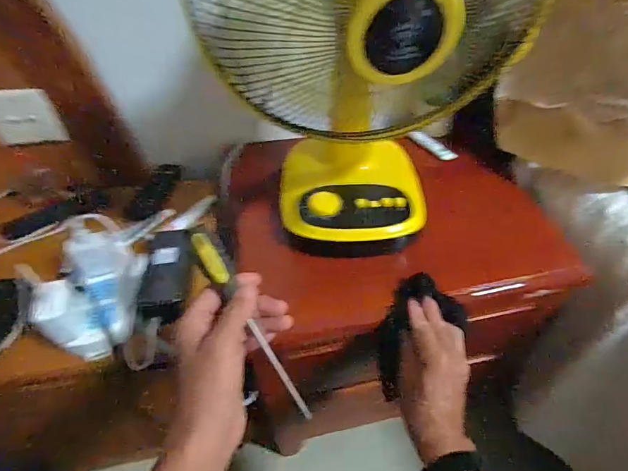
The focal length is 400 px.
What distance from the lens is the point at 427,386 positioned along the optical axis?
0.411m

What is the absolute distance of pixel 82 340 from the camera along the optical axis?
51.8cm

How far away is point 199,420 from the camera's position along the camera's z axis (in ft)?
0.999

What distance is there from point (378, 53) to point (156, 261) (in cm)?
39.6

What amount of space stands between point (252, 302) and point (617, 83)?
0.557 metres

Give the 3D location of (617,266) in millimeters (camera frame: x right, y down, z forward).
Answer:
(431, 44, 521)

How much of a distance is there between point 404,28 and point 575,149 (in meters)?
0.420

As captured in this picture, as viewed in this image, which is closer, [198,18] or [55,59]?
[198,18]

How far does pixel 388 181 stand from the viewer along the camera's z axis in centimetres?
59.7

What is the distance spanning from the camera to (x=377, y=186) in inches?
23.39

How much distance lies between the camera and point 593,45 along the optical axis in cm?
50.4

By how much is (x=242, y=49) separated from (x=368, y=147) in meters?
0.295

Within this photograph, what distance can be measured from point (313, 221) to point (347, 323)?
17.2cm

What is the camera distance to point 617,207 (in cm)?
53.6

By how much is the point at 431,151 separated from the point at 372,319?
327mm

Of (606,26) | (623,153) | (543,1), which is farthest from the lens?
(623,153)

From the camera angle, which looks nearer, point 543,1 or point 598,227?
point 543,1

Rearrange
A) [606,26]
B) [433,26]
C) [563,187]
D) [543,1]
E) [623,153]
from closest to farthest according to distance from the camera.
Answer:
1. [433,26]
2. [543,1]
3. [606,26]
4. [623,153]
5. [563,187]

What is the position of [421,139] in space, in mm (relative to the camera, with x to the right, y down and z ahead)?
(200, -176, 719)

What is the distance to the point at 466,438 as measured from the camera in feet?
1.348

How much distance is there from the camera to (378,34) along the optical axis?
1.084 ft

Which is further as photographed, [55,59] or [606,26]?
[55,59]

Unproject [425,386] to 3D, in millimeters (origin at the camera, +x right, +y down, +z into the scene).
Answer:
(119, 161, 412)
